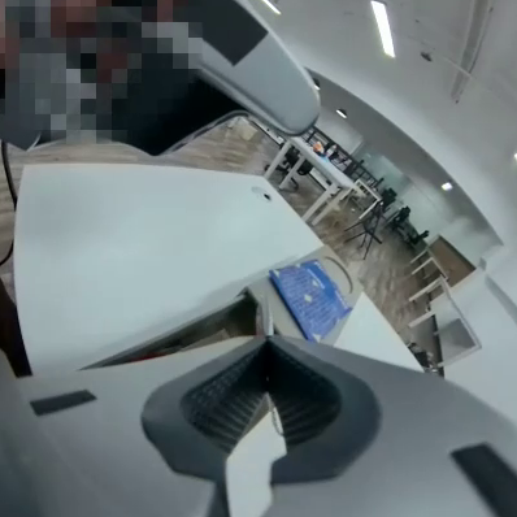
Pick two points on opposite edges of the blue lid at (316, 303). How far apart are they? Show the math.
Real size ≈ 9.4 cm
Edge pixels: (293, 265), (332, 330)
Size in the image = √((332 − 293)² + (330 − 265)²) = 76 px
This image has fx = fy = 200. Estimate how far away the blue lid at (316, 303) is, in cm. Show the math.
Depth = focal length × real size ÷ size in the image = 200 × 9.4 ÷ 76 = 24.7 cm
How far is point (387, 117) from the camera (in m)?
3.346
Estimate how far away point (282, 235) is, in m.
0.446
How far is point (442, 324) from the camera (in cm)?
282.7
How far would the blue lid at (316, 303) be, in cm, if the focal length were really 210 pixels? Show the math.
Depth = focal length × real size ÷ size in the image = 210 × 9.4 ÷ 76 = 26.0 cm
